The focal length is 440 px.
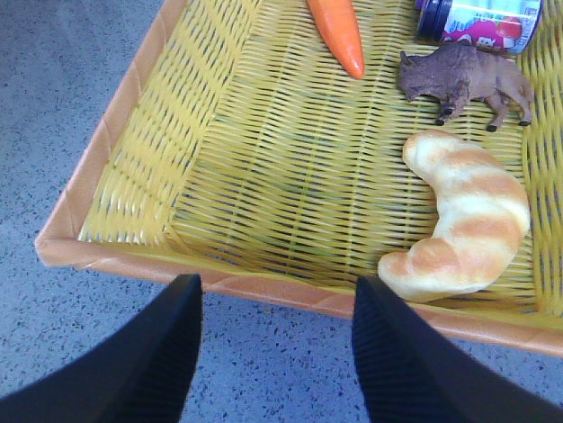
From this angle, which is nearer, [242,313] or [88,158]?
[88,158]

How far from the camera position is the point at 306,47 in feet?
1.135

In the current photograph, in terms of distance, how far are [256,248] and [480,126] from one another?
181 millimetres

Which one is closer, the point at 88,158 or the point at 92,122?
the point at 88,158

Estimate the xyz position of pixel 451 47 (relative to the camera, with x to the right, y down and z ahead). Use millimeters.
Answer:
(121, -116, 314)

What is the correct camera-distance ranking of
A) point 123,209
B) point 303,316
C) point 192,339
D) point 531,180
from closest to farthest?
point 192,339 → point 123,209 → point 303,316 → point 531,180

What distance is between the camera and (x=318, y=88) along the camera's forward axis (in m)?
0.329

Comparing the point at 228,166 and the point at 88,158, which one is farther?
the point at 228,166

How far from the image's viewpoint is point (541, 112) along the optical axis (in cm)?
30.3

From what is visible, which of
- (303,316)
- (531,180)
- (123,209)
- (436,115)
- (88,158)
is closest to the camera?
(88,158)

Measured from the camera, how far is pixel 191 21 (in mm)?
284

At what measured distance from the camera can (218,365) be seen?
248 mm

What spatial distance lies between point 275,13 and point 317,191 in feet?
0.549

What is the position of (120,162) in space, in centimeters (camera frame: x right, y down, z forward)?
(-8.5, -2.6, 23.3)

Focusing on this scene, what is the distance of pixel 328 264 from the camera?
0.268 meters

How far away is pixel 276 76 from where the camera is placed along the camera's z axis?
0.332 m

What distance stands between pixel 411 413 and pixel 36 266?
0.273 meters

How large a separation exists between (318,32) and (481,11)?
118 mm

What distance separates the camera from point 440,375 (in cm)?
7.2

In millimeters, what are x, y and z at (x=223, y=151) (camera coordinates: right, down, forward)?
(-40, -41, 303)

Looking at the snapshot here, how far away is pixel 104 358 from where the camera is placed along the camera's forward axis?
0.248ft
